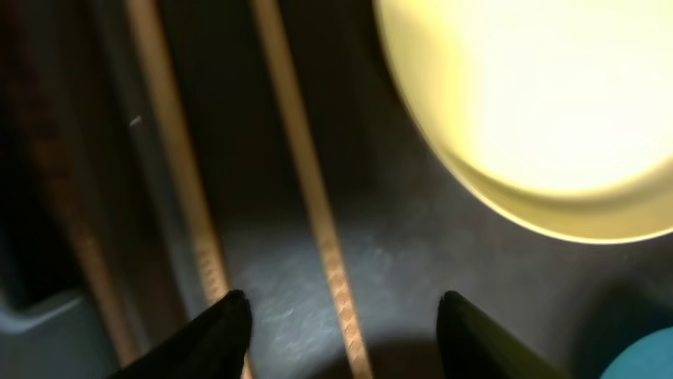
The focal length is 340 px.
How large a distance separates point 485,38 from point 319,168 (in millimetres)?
80

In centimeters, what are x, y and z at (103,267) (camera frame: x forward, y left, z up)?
(11.8, 8.2, -2.7)

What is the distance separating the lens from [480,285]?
0.143m

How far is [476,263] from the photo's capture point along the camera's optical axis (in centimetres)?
14.2

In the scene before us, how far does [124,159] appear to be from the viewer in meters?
0.116

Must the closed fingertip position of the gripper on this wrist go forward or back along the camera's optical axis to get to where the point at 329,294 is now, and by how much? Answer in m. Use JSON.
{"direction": "forward", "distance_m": 0.038}

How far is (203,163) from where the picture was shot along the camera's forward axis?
0.120 m

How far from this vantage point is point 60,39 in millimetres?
108

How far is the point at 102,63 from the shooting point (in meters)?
0.111

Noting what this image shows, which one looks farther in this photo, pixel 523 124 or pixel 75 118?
pixel 523 124

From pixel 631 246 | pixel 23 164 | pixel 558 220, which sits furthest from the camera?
pixel 631 246

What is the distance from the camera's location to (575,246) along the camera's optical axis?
14.8 cm

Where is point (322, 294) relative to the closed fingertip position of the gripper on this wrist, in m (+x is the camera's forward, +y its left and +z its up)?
(0.038, 0.005, -0.007)

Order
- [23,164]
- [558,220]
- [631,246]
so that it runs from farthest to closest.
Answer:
[631,246] → [558,220] → [23,164]

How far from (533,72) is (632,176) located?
6.4cm

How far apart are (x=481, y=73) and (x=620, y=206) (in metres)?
0.081

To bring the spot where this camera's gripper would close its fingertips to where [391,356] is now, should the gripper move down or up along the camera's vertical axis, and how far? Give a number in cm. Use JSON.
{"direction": "down", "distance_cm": 3.5}

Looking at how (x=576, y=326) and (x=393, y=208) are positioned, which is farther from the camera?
(x=576, y=326)

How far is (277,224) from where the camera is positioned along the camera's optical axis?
12.7 cm

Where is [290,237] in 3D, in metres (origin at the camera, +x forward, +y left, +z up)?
(0.128, 0.018, -0.018)

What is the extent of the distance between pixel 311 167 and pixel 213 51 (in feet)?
0.171

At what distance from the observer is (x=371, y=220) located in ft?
0.434

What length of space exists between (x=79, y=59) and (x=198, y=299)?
9.0 cm

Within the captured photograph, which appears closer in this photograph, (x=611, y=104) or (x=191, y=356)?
(x=191, y=356)

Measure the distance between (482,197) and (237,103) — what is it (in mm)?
91

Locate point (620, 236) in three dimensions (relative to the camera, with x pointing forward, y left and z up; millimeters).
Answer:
(128, -107, -18)

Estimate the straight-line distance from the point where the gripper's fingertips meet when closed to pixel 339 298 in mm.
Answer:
39
